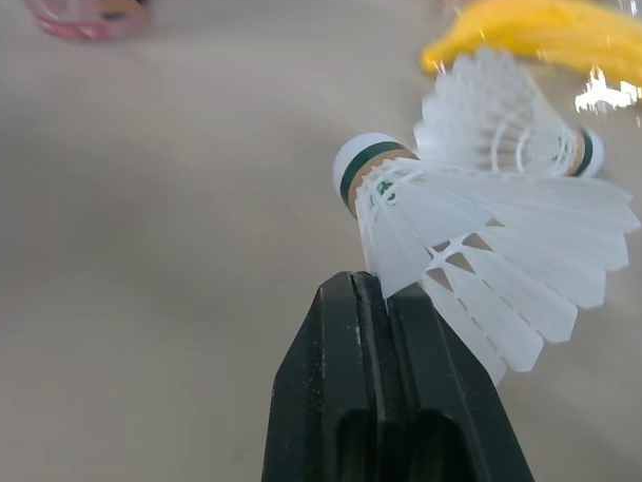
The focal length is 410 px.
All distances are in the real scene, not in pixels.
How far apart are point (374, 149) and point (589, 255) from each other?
7.3 centimetres

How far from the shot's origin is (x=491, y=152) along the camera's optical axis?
0.152 metres

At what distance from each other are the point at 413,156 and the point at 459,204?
0.076ft

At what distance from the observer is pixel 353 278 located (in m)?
0.081

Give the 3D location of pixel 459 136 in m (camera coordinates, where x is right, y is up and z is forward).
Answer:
(0.054, 0.041, 0.158)

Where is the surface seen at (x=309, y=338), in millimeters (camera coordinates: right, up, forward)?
(-2, -16, 69)

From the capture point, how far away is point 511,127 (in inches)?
6.70

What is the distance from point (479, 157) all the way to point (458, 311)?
62 millimetres

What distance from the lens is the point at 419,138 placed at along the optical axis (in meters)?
0.167

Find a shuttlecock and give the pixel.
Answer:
(465, 235)

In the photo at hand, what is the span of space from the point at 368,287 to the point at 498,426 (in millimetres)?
32

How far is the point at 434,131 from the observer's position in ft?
0.529

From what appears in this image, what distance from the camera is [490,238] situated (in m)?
0.117

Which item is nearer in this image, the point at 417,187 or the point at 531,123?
the point at 417,187

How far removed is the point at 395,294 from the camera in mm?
75

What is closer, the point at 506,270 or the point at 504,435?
the point at 504,435

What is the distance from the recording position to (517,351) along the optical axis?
0.372ft

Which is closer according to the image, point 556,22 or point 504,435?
point 504,435
